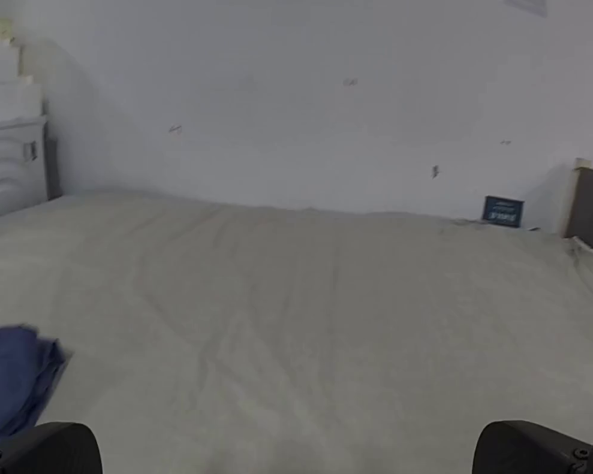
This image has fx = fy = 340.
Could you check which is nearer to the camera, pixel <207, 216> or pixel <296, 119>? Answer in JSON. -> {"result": "pixel <207, 216>"}
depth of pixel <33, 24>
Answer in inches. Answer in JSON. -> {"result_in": 43.3}
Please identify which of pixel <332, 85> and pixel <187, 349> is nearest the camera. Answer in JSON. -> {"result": "pixel <187, 349>"}
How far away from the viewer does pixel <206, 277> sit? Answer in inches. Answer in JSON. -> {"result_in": 23.0}
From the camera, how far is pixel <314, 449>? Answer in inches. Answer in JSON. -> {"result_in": 10.9}
